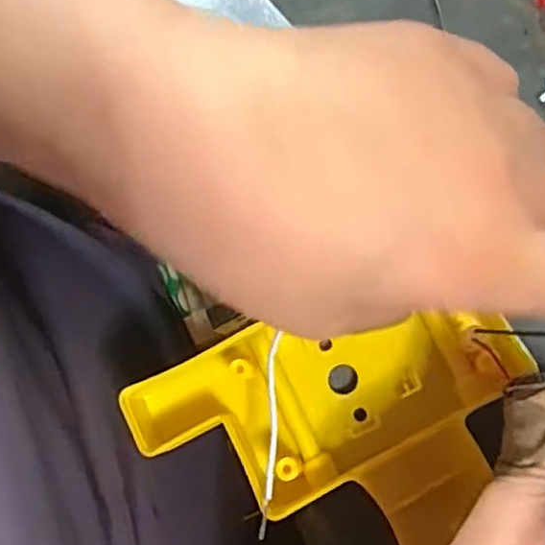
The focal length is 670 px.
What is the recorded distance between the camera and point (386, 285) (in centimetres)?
15.7

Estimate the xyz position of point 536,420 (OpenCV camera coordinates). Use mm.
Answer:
(71, 40, 176)

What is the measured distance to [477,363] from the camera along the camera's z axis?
0.742 feet

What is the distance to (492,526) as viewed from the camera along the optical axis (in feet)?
0.54

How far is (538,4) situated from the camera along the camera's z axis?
255 mm

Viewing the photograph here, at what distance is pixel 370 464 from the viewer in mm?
218

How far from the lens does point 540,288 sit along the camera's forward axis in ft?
0.49

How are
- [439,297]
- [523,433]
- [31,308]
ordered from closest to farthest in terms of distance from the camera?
[439,297] → [523,433] → [31,308]

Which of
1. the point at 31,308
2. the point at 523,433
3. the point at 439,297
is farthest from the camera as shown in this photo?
the point at 31,308

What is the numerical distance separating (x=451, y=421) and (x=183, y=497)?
0.11 metres

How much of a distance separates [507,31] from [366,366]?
146 millimetres

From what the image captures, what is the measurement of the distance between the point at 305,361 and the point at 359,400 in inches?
0.92

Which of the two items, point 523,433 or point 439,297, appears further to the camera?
point 523,433

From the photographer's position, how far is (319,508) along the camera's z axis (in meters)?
0.25

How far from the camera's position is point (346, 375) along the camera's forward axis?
0.790ft

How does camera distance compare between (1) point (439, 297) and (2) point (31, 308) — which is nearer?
(1) point (439, 297)

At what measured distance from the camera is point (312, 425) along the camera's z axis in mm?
237

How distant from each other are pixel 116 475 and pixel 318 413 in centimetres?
7.7

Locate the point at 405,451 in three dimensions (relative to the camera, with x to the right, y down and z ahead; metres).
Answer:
(0.043, 0.058, 0.218)

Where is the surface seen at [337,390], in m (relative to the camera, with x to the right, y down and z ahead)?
(0.024, 0.042, 0.240)

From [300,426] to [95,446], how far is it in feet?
0.25

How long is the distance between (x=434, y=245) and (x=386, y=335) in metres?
0.10
